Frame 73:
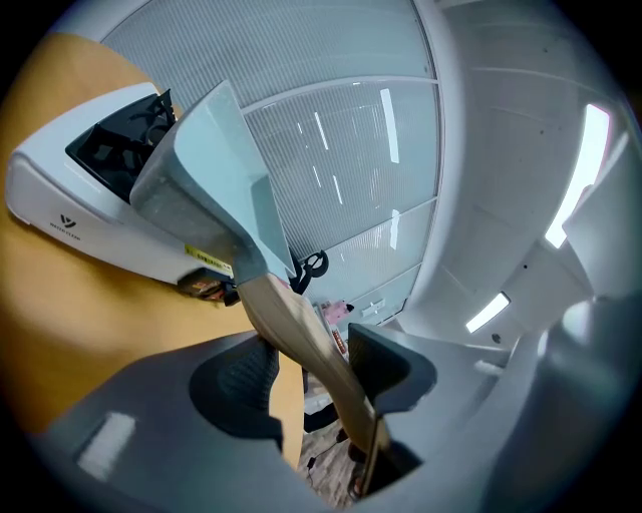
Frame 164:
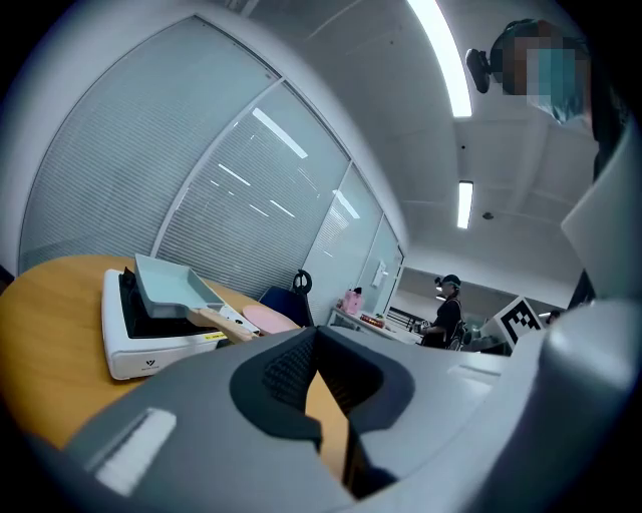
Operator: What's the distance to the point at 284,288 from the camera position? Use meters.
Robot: The point at 284,288 is at a depth of 1.300 m.
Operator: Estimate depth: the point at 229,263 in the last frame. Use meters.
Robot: Judging by eye, the point at 229,263 in the last frame is 0.943 m from the camera.
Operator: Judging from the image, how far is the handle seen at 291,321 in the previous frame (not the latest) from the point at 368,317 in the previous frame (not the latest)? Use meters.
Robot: Going straight from the handle seen at 291,321 in the previous frame (not the latest) to the point at 368,317 in the previous frame (not the latest) covers 2.969 m.
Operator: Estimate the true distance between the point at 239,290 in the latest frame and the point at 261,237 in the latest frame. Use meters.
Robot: The vector from the point at 239,290 in the latest frame to the point at 261,237 in the latest frame has a length of 0.419 m.
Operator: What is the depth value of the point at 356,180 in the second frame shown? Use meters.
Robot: The camera's distance to the point at 356,180 in the second frame shown comes out to 1.698 m.
